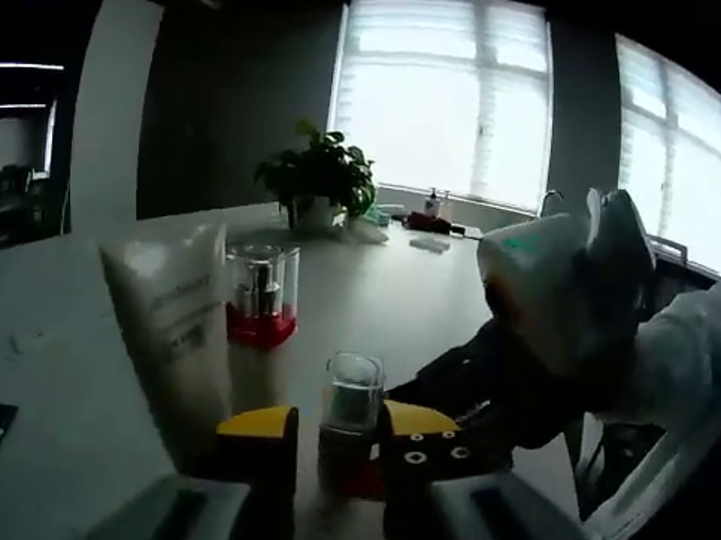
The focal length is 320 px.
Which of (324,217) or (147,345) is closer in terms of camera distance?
(147,345)

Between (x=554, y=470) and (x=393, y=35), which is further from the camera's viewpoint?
(x=393, y=35)

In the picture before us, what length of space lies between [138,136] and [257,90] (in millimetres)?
1169

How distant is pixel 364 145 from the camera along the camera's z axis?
241.4 cm

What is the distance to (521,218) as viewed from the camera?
2158 millimetres

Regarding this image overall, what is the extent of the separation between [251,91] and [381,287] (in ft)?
8.585

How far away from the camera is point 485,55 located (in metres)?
1.917

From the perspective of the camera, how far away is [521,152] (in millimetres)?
2057

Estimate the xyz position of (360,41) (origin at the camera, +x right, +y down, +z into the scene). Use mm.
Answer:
(31, -1951, 2171)

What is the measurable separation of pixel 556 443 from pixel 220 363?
306mm

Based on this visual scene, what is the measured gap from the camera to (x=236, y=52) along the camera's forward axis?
2.302 m

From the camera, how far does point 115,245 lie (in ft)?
0.240

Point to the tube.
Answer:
[175,328]

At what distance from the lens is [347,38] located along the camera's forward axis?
219.1 centimetres

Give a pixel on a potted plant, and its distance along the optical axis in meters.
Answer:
(321, 179), 0.917 meters

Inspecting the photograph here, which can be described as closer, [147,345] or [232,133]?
[147,345]

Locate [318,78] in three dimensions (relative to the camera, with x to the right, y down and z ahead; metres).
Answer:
(-0.324, -1.574, 2.226)

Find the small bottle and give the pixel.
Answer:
(351, 403)

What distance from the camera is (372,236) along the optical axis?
3.333ft

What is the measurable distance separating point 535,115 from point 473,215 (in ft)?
3.166
